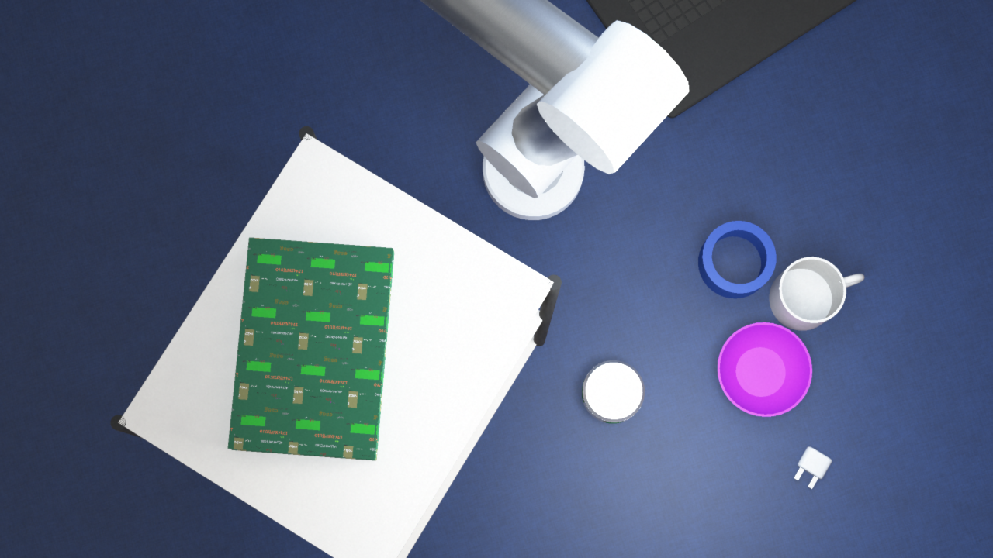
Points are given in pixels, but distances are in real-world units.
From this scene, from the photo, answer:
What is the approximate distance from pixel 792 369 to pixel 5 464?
1093mm

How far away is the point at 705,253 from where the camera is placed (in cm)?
220.0

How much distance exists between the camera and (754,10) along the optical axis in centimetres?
229.5

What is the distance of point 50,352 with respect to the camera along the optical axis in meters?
2.220

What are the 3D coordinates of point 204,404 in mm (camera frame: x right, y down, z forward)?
(-312, 134, 1707)

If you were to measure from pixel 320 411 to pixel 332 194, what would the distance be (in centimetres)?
24.1

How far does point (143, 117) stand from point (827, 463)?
42.35 inches

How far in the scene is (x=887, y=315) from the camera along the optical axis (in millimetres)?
2236

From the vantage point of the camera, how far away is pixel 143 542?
2.178m

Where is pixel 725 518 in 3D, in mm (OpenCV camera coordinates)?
(314, 328, 2188)

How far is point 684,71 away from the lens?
2279mm

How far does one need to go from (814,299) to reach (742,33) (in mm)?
395

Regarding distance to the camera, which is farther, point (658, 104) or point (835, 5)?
point (835, 5)

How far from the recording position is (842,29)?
2.304m

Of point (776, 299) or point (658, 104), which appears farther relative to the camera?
point (776, 299)

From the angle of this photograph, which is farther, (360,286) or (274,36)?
(274,36)

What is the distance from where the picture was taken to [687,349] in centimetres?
222.6
